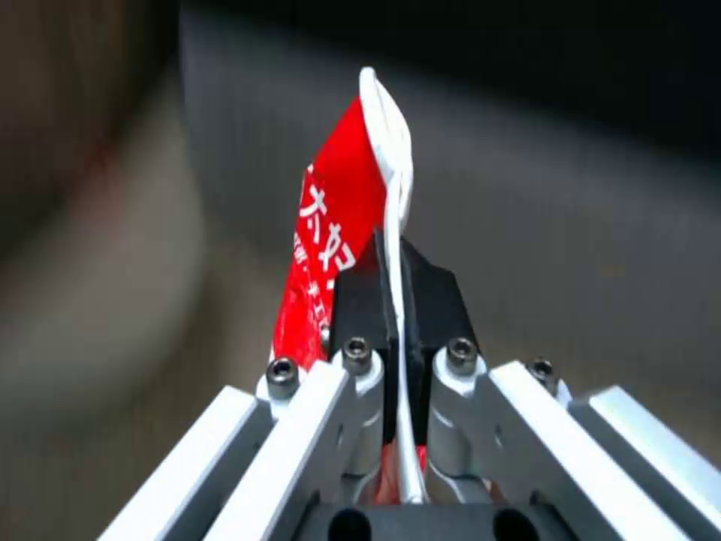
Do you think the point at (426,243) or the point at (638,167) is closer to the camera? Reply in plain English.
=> The point at (638,167), by the look of it.
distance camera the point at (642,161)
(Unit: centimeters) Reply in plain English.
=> It's 28.2 cm away.
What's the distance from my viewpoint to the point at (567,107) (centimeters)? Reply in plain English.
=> 28.4 cm.
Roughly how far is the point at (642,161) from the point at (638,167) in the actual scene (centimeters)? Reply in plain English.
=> Just about 0.4 cm.
